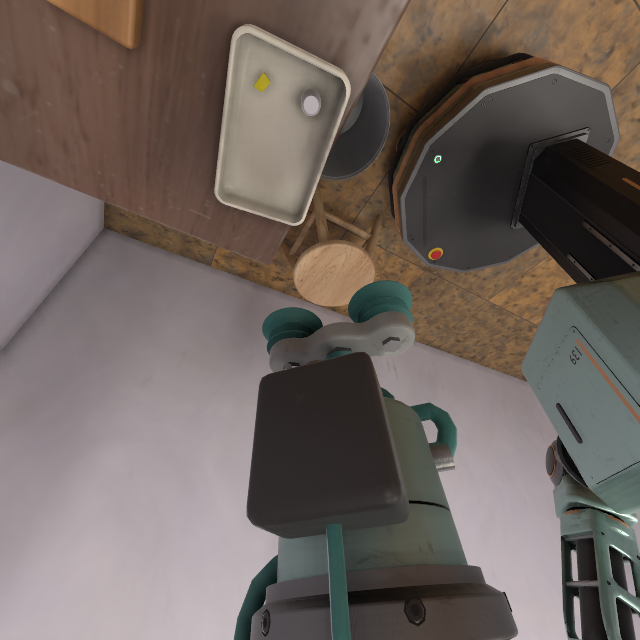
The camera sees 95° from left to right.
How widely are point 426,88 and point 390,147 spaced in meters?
0.17

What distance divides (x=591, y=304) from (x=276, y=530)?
1.705ft

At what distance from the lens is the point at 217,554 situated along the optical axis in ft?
2.35

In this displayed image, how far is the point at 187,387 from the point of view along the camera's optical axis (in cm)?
92.4

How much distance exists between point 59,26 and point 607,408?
66.2cm

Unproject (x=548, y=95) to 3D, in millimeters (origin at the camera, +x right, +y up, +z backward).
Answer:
(517, 508, -660)

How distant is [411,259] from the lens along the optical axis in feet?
4.28

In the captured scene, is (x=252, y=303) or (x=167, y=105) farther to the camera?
(x=252, y=303)

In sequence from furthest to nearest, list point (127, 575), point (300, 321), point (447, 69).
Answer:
point (447, 69) → point (127, 575) → point (300, 321)

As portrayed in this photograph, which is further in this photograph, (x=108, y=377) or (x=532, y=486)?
(x=532, y=486)

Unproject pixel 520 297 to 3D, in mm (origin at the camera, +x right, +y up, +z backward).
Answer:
(1042, 117, -1517)

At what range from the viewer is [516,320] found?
1.66m

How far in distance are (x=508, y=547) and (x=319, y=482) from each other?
5.299ft

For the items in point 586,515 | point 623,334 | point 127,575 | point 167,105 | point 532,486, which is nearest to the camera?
point 167,105

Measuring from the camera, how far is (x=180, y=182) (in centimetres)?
24.3

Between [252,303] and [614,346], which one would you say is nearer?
[614,346]

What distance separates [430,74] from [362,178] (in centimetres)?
32.6

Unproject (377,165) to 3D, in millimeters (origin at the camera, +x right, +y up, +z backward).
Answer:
(197, 529, -1000)

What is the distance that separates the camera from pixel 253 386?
104.2 centimetres

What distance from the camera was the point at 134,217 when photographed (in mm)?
1106

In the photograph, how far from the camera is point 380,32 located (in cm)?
18.1

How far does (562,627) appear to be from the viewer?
1.08 metres

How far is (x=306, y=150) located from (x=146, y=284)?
1.06 meters
